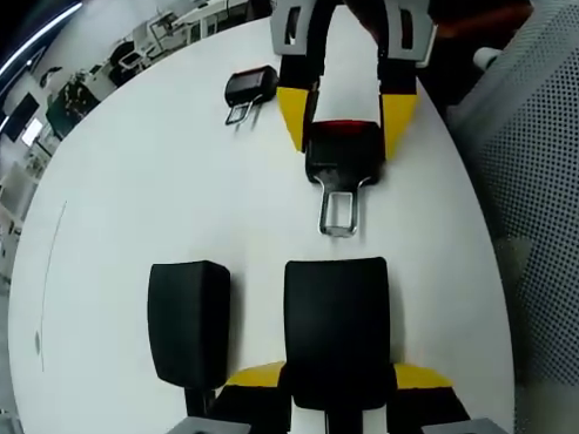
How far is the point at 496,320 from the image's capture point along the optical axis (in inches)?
3.82

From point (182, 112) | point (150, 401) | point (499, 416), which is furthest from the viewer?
point (182, 112)

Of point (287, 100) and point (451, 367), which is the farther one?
point (287, 100)

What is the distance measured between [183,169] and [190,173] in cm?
1.3

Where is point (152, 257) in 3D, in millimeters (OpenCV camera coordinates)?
(-117, 30, 185)

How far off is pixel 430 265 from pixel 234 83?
0.240 meters

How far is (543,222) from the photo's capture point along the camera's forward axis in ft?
0.311

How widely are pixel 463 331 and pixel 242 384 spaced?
118mm

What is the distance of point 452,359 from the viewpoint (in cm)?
9.7

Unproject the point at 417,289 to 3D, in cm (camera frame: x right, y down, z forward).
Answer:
(7.1, 4.0, 12.1)

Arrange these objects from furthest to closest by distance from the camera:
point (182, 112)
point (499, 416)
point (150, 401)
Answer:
1. point (182, 112)
2. point (150, 401)
3. point (499, 416)

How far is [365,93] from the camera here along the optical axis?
0.682ft

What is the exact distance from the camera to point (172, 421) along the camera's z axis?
11.9cm

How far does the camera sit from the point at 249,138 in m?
0.213

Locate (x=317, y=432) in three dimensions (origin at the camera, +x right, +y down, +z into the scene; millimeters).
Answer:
(9, 118, 99)

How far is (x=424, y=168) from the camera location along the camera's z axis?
0.510 feet

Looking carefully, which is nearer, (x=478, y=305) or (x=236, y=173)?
(x=478, y=305)

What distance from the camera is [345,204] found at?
0.158m

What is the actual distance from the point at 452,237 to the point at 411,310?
5.3cm

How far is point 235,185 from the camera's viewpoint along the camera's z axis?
0.191 metres

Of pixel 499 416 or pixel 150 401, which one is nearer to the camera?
pixel 499 416

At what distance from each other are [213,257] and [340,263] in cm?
9.6
